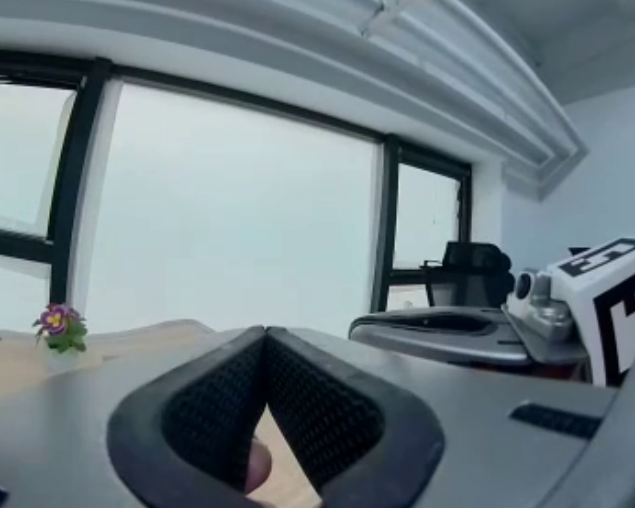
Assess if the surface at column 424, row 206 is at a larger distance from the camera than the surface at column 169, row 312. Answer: Yes.
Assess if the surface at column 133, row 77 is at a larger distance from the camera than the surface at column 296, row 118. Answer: No.
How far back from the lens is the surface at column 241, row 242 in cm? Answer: ~130.0 centimetres.
